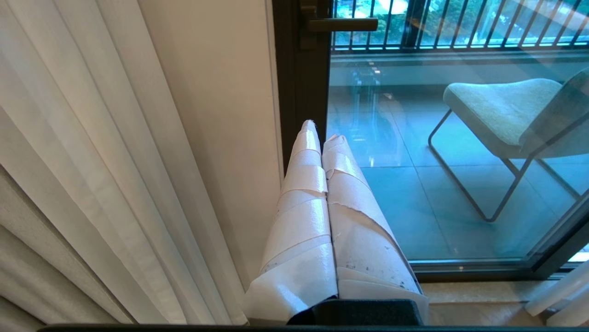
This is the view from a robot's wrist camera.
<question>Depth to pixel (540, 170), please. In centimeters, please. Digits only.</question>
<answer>88.5</answer>
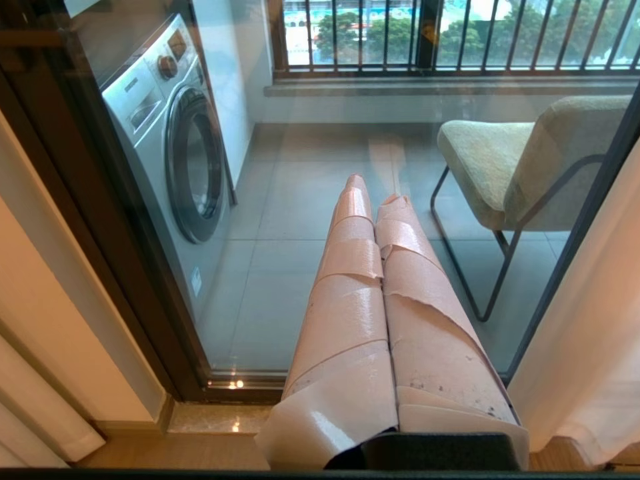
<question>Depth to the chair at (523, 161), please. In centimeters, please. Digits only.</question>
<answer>74.9</answer>
